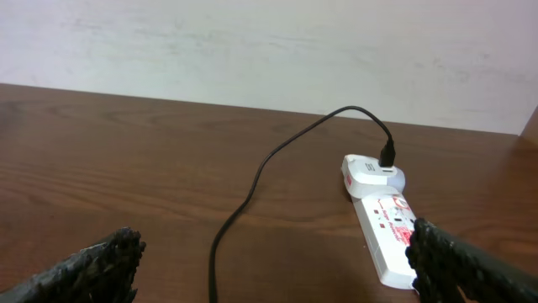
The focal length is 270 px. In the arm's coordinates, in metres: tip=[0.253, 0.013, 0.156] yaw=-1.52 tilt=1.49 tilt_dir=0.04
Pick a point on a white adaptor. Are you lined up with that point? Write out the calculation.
White adaptor: pixel (374, 182)
Spot straight below the gripper: below the picture
Gap right in the picture: about 0.138 m
Gap up in the picture: about 0.203 m
Picture right, in the arm's axes = (cos(yaw), sin(yaw)) = (cos(-1.52), sin(-1.52)) = (0.051, -0.999)
Picture up, in the arm's axes = (-sin(yaw), cos(yaw)) = (0.999, 0.051)
Move = gap right * picture right + gap up * picture up = 0.138 * (0.051, -0.999) + 0.203 * (0.999, 0.051) = (0.210, -0.128) m
Target = tip + move = (0.253, 0.013) + (0.210, -0.128) = (0.463, -0.115) m
Distance to move = sqrt(0.210^2 + (-0.128)^2) = 0.246 m
Lined up (within 0.02 m)? 0.246 >= 0.02, so no
